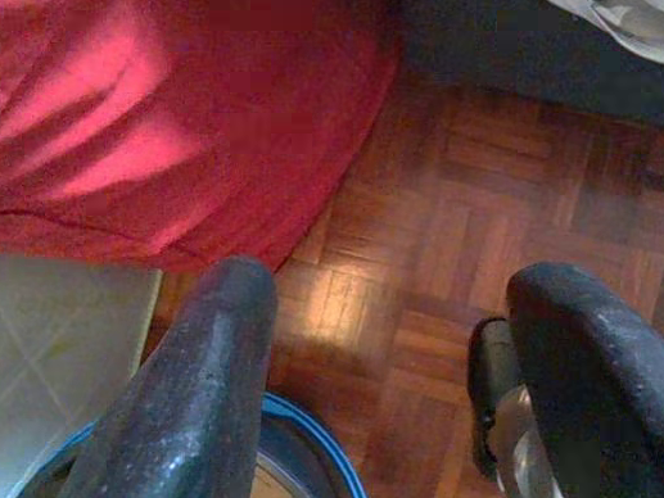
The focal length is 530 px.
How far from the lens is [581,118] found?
651 mm

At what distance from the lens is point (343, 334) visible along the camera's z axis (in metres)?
0.680

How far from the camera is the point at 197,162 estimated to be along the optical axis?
0.395m

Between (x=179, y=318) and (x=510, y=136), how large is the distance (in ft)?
2.153

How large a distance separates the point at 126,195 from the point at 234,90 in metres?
0.111

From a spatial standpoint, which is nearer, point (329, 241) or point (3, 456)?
point (3, 456)

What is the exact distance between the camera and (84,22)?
9.82 inches

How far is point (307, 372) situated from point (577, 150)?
0.455 meters

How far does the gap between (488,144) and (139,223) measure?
458 mm

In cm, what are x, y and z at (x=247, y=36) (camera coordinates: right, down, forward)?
(-6.2, -15.4, 37.7)

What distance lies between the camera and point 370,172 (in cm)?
68.5

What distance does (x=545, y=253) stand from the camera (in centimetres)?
64.5

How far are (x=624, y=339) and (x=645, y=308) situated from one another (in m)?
0.667

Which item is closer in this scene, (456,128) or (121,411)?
(121,411)

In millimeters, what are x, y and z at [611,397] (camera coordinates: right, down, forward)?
(36, 19, 64)

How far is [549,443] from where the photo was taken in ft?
0.279

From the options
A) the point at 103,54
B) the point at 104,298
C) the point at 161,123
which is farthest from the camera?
the point at 104,298

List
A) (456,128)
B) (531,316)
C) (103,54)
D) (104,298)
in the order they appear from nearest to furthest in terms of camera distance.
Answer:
(531,316)
(103,54)
(104,298)
(456,128)

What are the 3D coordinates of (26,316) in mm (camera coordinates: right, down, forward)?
(-285, 63, 487)

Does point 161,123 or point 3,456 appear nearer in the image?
point 161,123

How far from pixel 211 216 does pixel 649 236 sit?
1.764 ft

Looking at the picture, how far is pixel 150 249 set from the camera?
411 millimetres

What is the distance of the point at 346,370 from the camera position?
0.677 meters
